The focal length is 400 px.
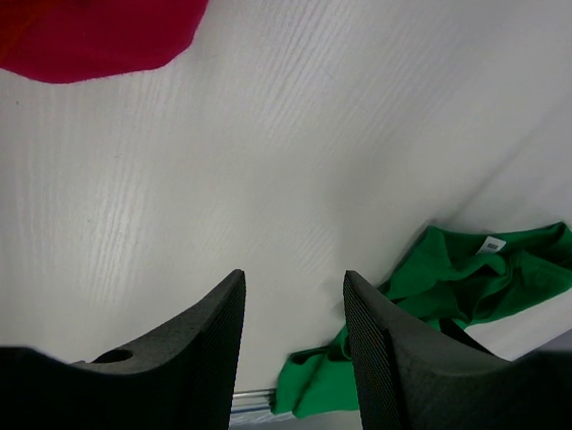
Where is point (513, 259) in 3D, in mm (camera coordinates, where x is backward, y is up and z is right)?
(-348, -40, 204)

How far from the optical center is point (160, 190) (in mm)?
220

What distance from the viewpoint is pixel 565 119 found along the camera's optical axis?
254mm

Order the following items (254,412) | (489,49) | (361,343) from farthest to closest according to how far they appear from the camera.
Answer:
(254,412) → (489,49) → (361,343)

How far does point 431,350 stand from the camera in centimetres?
7.3

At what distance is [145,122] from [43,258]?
0.12 m

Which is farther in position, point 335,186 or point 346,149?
point 335,186

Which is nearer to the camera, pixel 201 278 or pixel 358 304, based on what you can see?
pixel 358 304

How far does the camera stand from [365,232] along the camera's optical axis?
0.975 ft

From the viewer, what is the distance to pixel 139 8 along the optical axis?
0.12m

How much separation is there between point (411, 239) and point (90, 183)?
0.23 m

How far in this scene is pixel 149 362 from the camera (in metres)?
0.07

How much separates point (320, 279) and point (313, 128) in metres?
0.16

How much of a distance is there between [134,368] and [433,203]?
0.27m

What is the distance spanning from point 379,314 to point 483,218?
0.27m

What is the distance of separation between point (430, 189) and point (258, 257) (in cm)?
13.1

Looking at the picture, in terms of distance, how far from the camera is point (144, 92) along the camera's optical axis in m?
0.18

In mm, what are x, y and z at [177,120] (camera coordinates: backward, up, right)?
(-191, 44, -51)

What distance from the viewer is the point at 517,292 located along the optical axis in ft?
1.22

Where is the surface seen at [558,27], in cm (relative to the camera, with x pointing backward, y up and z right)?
(-20.0, 9.6, 13.9)

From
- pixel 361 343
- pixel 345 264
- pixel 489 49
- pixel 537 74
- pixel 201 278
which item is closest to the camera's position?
pixel 361 343

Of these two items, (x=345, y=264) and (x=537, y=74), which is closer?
(x=537, y=74)

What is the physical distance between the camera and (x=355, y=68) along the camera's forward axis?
7.55 inches
